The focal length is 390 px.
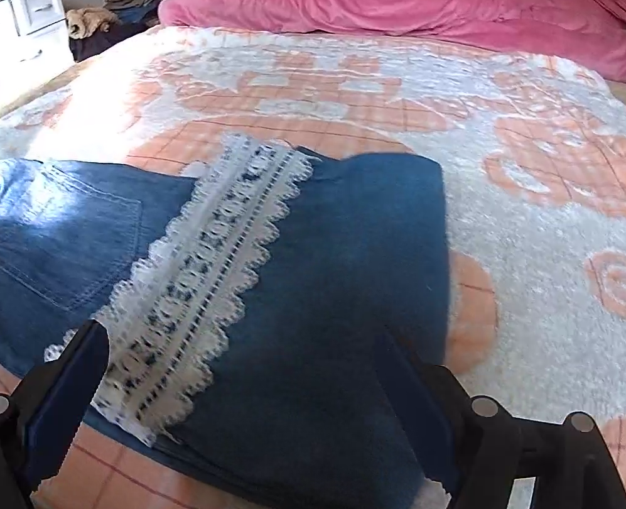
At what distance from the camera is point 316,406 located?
5.91 inches

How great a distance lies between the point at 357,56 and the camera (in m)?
0.552

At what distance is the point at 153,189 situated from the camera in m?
0.261

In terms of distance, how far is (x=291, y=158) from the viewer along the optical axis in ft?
0.837

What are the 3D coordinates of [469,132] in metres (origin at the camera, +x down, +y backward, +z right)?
(-0.116, -0.347, 0.160)

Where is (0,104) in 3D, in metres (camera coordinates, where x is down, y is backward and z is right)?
(-0.577, -1.041, -1.192)

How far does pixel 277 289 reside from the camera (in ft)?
0.633

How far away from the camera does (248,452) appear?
0.442ft

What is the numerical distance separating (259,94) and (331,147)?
0.168 m

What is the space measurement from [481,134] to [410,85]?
0.142 m

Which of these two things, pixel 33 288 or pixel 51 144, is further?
pixel 51 144

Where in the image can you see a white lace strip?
(206, 277)

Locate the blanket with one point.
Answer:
(588,252)

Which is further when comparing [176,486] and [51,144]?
[51,144]

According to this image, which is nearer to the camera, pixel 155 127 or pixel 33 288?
pixel 33 288

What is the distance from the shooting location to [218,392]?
0.152m

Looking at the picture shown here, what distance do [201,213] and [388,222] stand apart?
0.369ft

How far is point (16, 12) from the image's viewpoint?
0.974 meters

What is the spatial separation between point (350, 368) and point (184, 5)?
1.007 metres
